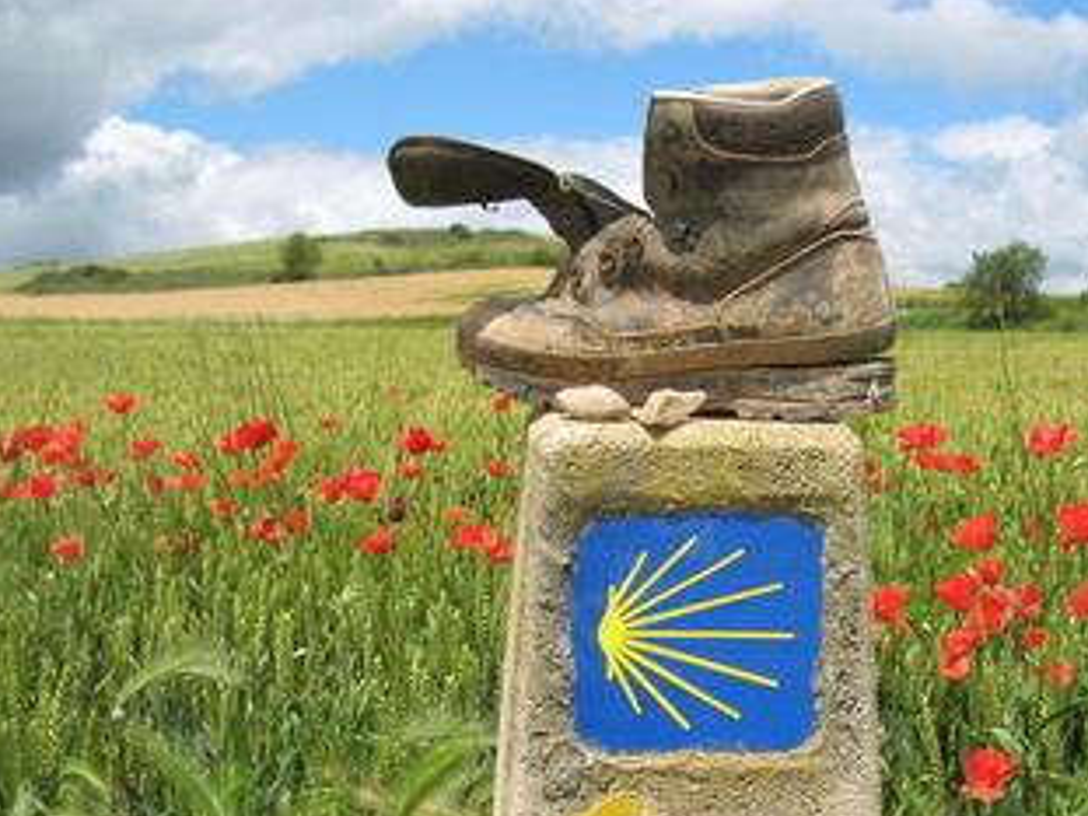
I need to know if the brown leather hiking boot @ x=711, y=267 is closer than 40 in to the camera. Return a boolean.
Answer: false
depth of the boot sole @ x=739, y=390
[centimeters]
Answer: Roughly 149.9 cm from the viewpoint.
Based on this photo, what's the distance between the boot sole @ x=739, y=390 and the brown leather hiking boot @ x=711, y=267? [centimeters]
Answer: Close to 8.3 cm.
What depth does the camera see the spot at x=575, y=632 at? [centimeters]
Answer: 144.9 cm, roughly.
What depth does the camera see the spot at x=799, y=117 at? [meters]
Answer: Depth: 1.460 m.
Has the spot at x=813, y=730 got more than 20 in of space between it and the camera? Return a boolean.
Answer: true
